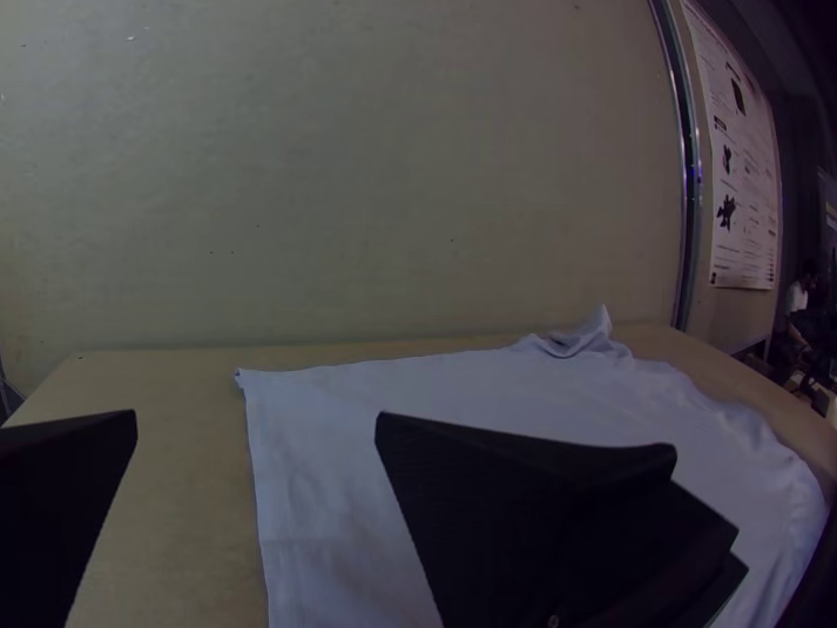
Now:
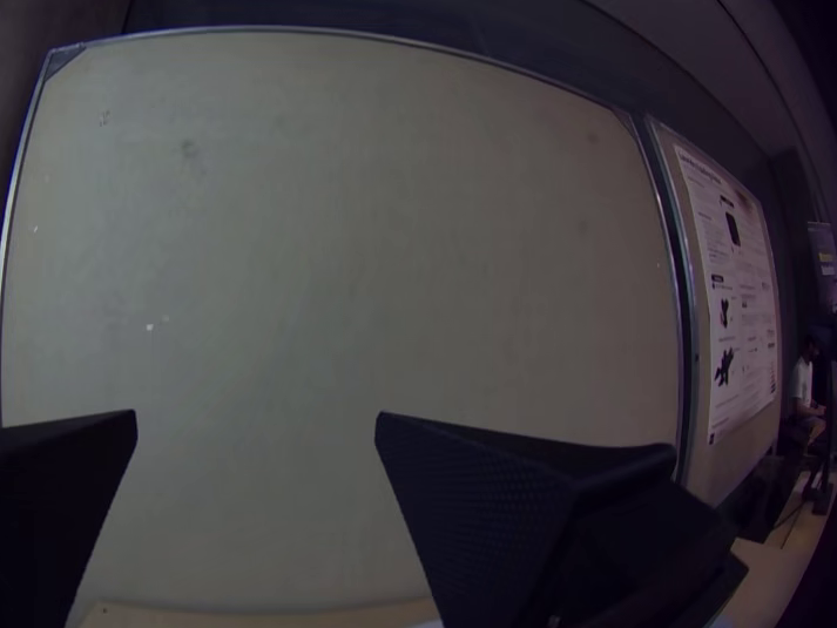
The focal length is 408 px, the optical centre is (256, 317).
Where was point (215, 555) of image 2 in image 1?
[200, 273]
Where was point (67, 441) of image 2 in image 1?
on the gripper
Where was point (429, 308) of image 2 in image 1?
[417, 26]
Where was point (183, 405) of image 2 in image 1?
[164, 104]
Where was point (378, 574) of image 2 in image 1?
[382, 302]
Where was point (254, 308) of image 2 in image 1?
[236, 13]
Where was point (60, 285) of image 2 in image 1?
[40, 23]
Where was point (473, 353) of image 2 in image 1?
[467, 75]
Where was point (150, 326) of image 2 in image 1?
[131, 38]
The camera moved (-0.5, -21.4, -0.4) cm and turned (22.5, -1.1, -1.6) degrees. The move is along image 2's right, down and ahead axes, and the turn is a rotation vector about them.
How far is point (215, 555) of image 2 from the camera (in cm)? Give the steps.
In image 1: (200, 273)
Lens distortion: too large to triangulate
Depth: about 55.2 cm
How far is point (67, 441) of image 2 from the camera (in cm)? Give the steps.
In image 1: it moves with the camera, so can't triangulate
Depth: about 7.0 cm
